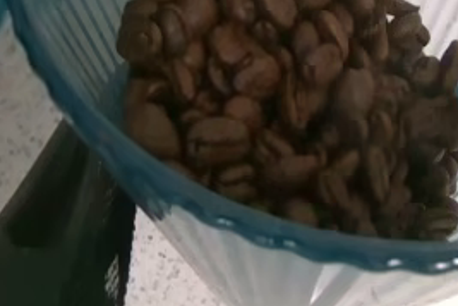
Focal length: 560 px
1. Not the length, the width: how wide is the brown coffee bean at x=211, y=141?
0.5 inches
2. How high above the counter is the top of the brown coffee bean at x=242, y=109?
5.7 inches
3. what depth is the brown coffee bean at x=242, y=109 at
4.4 inches
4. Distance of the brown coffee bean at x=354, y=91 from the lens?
4.6 inches
